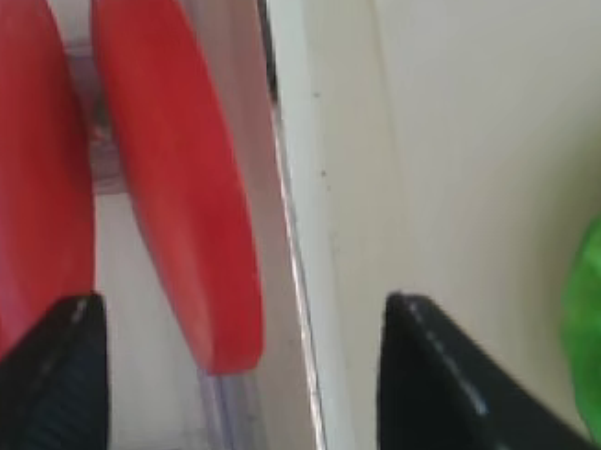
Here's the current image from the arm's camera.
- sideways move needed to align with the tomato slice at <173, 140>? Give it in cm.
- Left: 1.1 centimetres.
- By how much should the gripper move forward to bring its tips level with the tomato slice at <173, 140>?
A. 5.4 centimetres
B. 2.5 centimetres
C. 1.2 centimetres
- B
